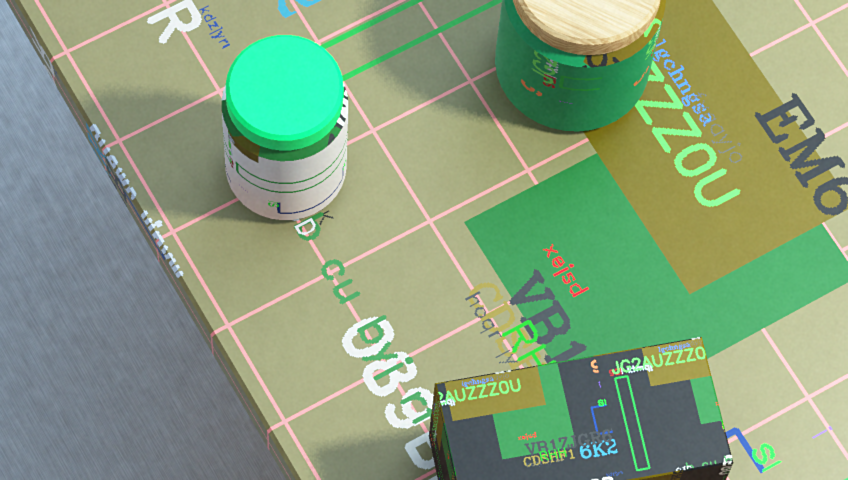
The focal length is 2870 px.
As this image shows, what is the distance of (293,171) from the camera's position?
1.378 metres

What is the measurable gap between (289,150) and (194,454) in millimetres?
734

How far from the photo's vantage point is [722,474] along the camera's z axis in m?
1.330

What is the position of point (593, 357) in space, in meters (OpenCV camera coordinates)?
(0.079, 0.055, 1.334)

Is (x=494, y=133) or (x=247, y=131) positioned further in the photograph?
(x=494, y=133)

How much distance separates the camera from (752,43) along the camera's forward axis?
4.877 ft

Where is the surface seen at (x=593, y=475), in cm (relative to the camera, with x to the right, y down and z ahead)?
(7.8, 10.8, 131.1)

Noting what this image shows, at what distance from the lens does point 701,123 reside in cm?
146.7

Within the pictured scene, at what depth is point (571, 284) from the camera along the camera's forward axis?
56.29 inches

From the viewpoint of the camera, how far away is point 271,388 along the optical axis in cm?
140.2

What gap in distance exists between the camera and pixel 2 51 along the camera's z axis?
2.186m

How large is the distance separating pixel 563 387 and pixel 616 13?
18.7 centimetres

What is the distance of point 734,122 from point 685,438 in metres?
0.216

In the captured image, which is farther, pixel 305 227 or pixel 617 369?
pixel 305 227

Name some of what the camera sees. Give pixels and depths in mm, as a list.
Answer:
- jar (285, 127): 1352 mm

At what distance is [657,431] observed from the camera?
132.1cm

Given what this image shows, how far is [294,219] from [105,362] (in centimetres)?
68.7

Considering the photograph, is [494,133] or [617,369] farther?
[494,133]
